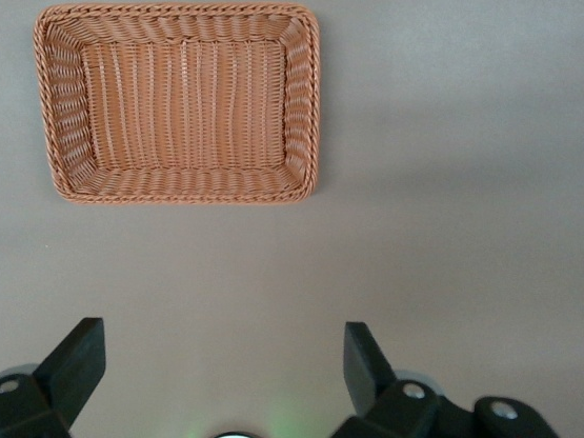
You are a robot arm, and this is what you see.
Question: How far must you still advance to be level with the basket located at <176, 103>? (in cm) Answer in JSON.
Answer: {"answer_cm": 40.9}

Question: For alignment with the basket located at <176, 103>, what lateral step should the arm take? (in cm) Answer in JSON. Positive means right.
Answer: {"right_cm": -9.2}

